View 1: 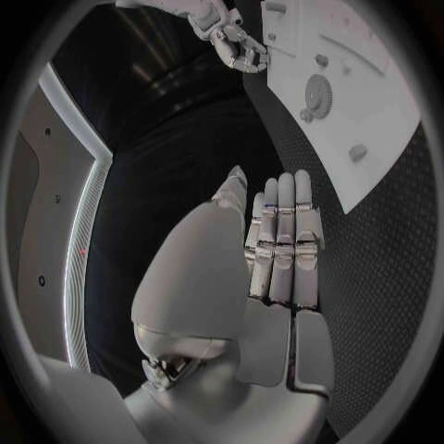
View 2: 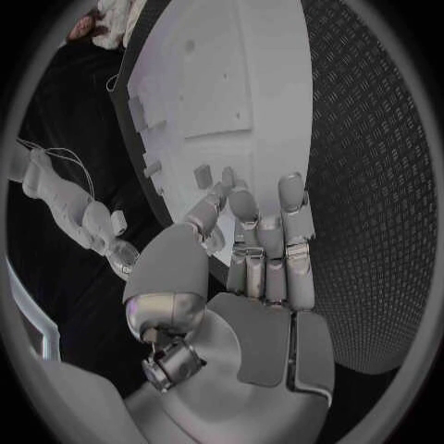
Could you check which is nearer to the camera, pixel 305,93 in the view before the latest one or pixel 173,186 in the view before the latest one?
Pixel 305,93 in the view before the latest one.
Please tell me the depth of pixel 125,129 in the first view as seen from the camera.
Approximately 43.9 inches.
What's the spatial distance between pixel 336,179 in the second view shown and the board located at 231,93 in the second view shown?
Approximately 4.1 inches.
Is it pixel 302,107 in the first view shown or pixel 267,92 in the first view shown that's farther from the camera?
Pixel 267,92 in the first view shown.
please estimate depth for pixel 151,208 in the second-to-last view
Approximately 33.7 inches.
